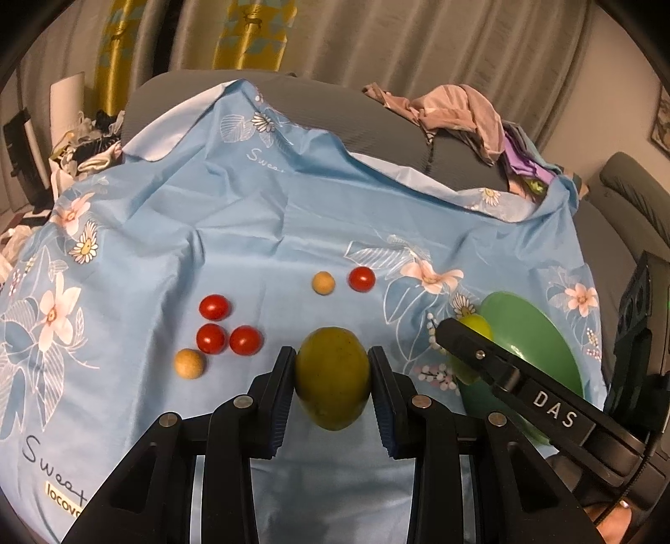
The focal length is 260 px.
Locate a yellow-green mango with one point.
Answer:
(332,376)

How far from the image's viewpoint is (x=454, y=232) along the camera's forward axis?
506mm

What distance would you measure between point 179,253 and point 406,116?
0.578 m

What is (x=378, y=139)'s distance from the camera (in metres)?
0.511

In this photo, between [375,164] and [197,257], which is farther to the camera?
[375,164]

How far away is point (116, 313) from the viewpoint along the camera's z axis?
196mm

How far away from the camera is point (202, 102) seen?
0.375 meters

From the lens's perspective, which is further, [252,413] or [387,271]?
[387,271]

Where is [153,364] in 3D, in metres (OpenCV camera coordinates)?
(-0.146, 0.063, 0.166)

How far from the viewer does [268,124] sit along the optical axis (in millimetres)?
442

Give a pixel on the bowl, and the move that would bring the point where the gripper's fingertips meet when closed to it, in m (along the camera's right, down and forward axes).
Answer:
(532, 334), offset (0.287, 0.034, 0.157)

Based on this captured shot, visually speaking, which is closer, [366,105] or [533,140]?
[366,105]

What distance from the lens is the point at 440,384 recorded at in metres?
0.226

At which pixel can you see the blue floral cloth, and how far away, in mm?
[251, 225], 299 mm

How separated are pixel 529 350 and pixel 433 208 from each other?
392 mm

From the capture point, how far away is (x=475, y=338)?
0.126 meters

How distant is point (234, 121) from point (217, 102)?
61 mm

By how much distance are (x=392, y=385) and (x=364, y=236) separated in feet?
1.060

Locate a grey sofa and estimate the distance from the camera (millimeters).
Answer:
[376, 113], 499 millimeters

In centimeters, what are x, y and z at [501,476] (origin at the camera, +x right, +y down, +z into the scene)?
(4.2, 4.7, 4.1)

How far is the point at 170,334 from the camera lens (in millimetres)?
199
